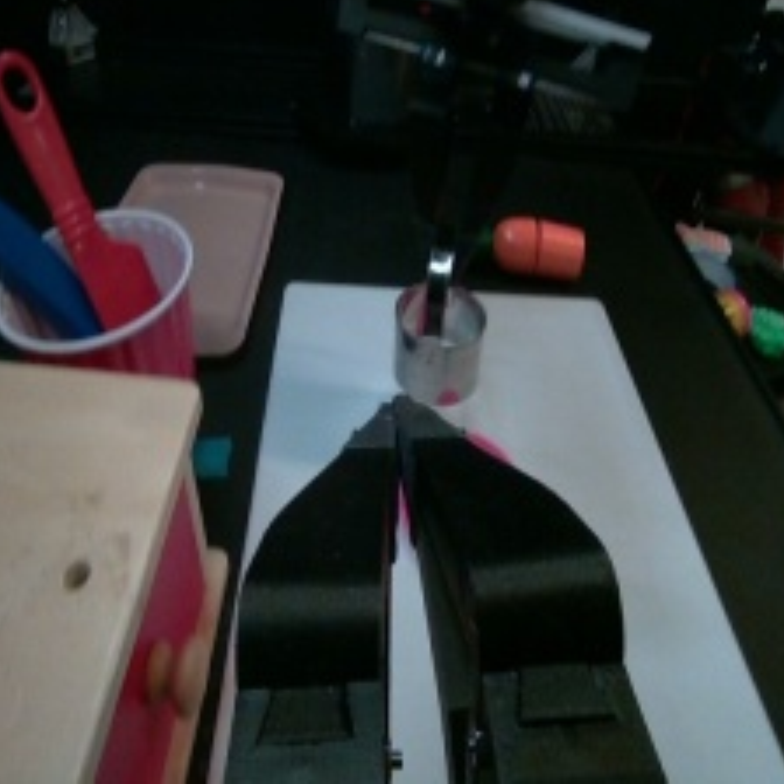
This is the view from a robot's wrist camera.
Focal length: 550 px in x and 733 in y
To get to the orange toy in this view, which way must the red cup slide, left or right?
right
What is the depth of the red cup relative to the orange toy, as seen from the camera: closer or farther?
closer
